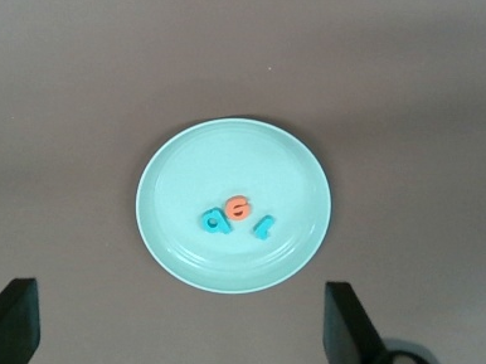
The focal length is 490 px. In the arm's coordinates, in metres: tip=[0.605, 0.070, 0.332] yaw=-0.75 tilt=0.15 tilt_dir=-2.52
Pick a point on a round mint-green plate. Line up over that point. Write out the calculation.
Round mint-green plate: pixel (217, 160)
Spot straight below the gripper: (214, 87)
Offset right in the image ≈ 0.003 m
Offset up in the image ≈ -0.077 m
Image right, in the arm's axes = (cos(yaw), sin(yaw)) = (cos(-0.75), sin(-0.75)) = (0.732, -0.682)
Image up, in the arm's axes = (-sin(yaw), cos(yaw)) = (0.682, 0.732)
Move = offset right * image right + offset up * image up = 0.003 * (0.732, -0.682) + (-0.077) * (0.682, 0.732) = (-0.050, -0.058) m
Target = tip + move = (0.605, 0.070) + (-0.050, -0.058) = (0.555, 0.012) m
Distance to move = sqrt((-0.050)^2 + (-0.058)^2) = 0.077 m
Lined up to begin with (within 0.02 m)? 0.077 >= 0.02, so no
